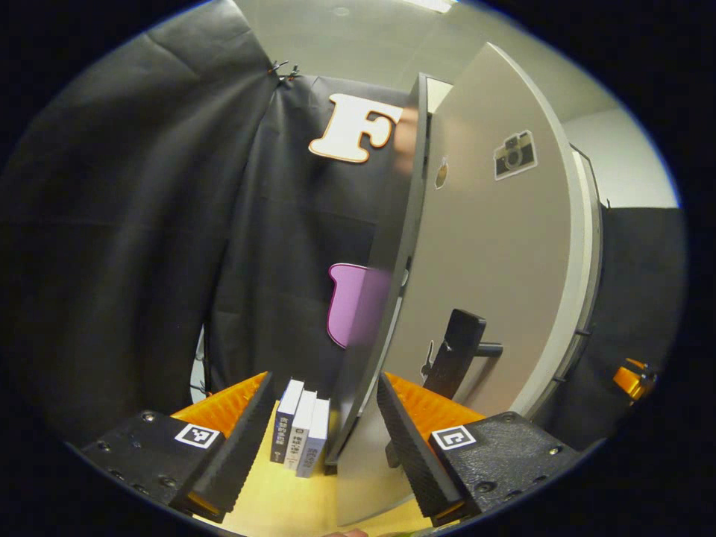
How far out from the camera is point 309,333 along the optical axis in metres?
0.69

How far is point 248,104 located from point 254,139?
138 mm

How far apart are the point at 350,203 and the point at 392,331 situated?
469 millimetres

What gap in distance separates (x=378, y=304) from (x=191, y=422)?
0.33 meters

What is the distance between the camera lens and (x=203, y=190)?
0.44 metres

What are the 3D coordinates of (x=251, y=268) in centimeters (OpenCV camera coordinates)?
(-30.8, 0.0, 64.3)

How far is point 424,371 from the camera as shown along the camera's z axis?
217 millimetres

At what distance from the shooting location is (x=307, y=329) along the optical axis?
693 mm

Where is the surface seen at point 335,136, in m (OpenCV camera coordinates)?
(-0.055, -0.462, 0.631)

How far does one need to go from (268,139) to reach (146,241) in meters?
0.51

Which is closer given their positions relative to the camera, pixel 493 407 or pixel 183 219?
pixel 493 407

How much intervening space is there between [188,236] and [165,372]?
15.04 inches

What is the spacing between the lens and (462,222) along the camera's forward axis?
22.0cm

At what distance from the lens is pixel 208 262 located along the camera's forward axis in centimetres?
52.0

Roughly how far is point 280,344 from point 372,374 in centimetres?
45.0

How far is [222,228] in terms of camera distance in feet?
1.81

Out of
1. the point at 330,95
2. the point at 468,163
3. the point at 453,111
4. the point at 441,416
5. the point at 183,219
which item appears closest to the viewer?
the point at 441,416

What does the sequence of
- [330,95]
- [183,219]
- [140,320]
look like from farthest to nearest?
[330,95]
[183,219]
[140,320]

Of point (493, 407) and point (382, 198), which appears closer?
point (493, 407)

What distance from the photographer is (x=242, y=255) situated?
0.62m

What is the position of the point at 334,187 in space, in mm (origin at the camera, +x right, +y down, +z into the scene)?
(-64, -269, 659)

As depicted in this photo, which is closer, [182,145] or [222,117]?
[182,145]

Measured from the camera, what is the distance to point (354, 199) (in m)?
0.67
